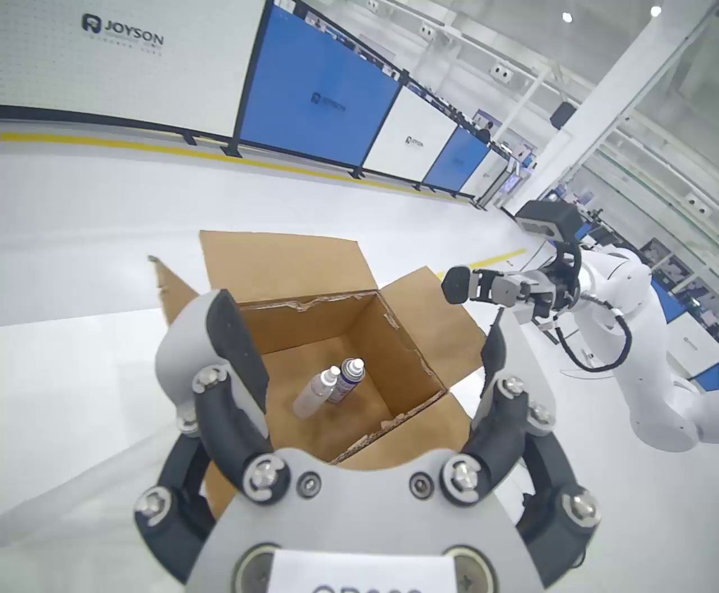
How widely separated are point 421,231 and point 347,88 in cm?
149.2

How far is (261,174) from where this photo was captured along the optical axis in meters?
2.113

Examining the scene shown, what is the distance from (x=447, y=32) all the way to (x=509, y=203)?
3181 millimetres

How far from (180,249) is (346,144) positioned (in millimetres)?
1986

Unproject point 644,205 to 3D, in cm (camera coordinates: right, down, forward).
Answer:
(501.2, -163.6, 440.8)

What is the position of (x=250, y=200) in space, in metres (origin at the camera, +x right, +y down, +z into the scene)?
(-0.798, -0.682, 1.857)

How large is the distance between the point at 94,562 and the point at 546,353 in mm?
3208

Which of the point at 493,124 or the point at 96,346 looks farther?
the point at 493,124

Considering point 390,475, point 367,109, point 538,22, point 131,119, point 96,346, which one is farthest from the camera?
point 538,22

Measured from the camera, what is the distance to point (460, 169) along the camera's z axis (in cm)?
395.3

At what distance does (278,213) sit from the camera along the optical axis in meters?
1.923

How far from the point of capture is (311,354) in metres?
0.552

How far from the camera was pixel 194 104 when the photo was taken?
5.723 feet

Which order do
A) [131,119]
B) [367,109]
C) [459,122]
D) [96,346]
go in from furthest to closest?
[459,122], [367,109], [131,119], [96,346]

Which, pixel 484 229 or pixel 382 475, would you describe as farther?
pixel 484 229

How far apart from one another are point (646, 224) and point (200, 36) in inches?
267.45

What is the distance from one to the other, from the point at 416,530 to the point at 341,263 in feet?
1.605

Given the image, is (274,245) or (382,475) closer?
(382,475)

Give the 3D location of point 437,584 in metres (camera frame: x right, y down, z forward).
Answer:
(0.013, 0.051, 0.044)

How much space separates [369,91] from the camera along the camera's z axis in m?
2.342

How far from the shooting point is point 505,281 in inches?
13.76

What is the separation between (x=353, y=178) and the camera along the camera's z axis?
297.3 cm

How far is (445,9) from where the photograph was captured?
442.6cm
